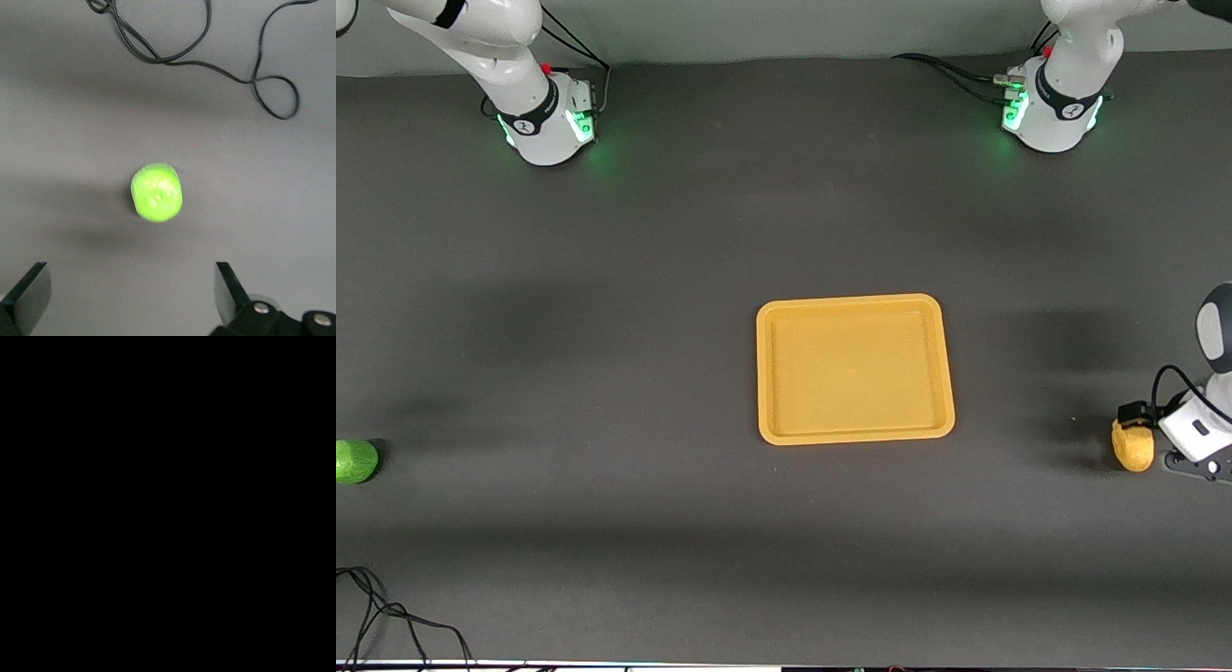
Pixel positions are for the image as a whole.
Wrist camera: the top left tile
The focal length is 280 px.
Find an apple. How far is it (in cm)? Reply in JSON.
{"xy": [157, 190], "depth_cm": 32.8}
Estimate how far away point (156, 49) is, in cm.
37.3
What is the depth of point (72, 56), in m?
0.377
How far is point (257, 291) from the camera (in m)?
0.409
